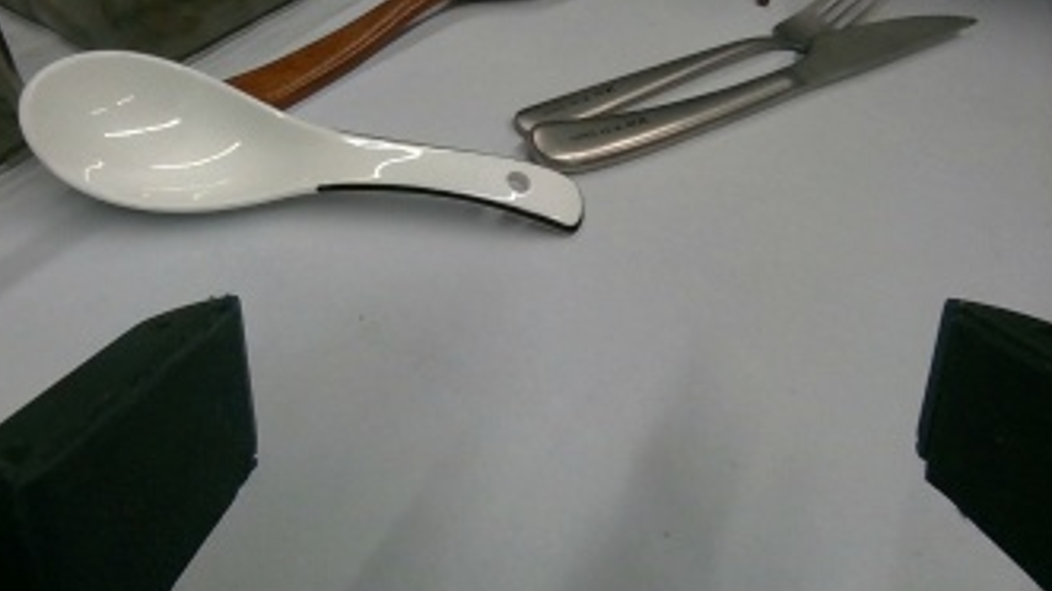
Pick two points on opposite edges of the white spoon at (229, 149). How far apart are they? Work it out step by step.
True size ≈ 13.5 cm
Opposite edges: (19, 107), (580, 219)
Size in pixels = √((580 − 19)² + (219 − 107)²) = 572 px
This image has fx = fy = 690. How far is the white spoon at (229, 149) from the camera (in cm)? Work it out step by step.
Depth = focal length × true size / size in pixels = 690 × 13.5 / 572 = 16.3 cm
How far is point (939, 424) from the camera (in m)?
0.08
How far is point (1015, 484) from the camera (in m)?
0.07
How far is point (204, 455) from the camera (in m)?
0.08
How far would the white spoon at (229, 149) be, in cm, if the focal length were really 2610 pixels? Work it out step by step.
Depth = focal length × true size / size in pixels = 2610 × 13.5 / 572 = 61.6 cm
